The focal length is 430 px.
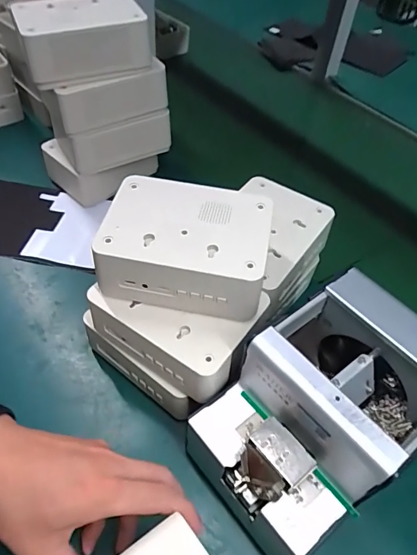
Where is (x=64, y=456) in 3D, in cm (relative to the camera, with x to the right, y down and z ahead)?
(-9.8, 12.3, 28.4)

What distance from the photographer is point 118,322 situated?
1.198 ft

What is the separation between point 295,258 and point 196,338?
129mm

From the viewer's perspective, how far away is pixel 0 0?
27.57 inches

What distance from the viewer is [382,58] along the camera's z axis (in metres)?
1.115

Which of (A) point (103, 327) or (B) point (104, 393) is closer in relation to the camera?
(A) point (103, 327)

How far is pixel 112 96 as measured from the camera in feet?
1.668

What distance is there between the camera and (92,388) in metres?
0.437

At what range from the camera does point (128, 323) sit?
0.359 meters

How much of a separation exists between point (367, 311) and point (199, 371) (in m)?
0.140

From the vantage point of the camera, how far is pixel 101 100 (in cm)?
50.4

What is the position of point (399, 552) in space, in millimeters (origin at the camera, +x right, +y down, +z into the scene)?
(158, 230, 354)

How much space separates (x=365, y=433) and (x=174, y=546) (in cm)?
14.2

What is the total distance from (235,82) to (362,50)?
1.117 feet

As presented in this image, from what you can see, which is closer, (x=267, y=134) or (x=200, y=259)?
(x=200, y=259)

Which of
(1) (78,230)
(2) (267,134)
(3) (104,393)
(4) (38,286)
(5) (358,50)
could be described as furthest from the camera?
(5) (358,50)

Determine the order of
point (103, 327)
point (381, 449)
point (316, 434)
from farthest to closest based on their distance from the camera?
point (103, 327), point (316, 434), point (381, 449)

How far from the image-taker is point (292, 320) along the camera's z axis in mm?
338

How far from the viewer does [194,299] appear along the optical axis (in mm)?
351

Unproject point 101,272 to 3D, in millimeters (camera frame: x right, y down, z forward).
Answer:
(-88, -4, 351)

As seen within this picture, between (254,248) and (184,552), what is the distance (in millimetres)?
218

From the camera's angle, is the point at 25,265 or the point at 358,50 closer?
the point at 25,265

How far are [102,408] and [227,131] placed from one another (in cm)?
55.6
